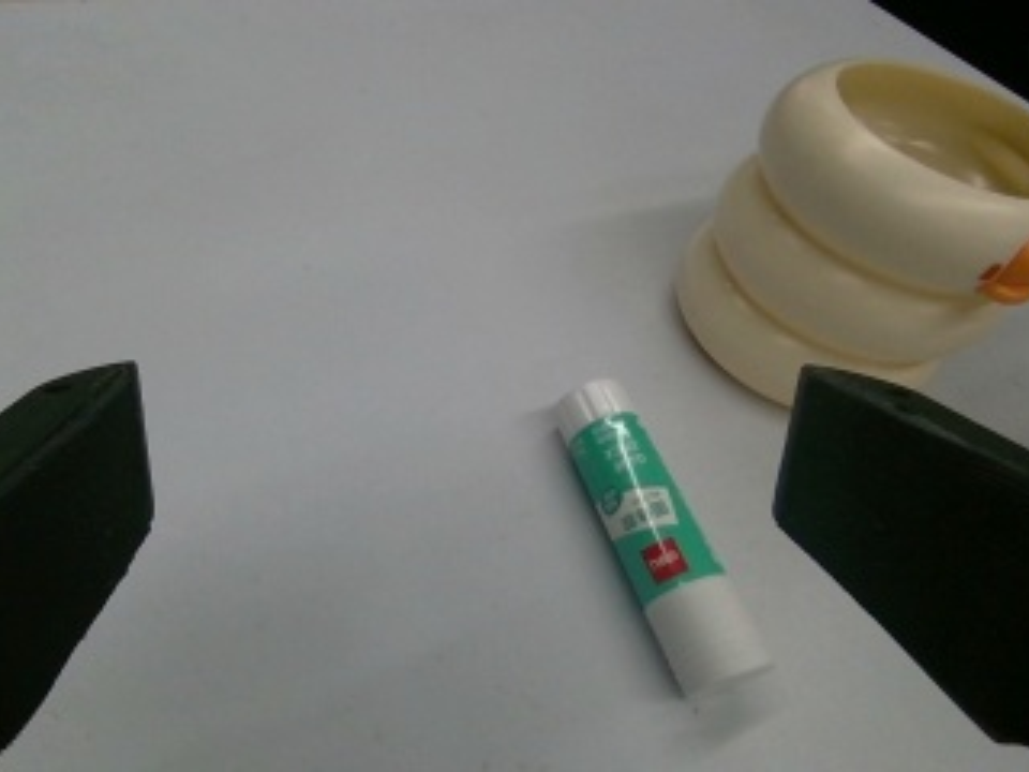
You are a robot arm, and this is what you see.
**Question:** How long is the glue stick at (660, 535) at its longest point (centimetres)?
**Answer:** 9.6 cm.

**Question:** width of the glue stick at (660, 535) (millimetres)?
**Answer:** 23 mm.

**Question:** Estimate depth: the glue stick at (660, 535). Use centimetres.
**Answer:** 20.2 cm.

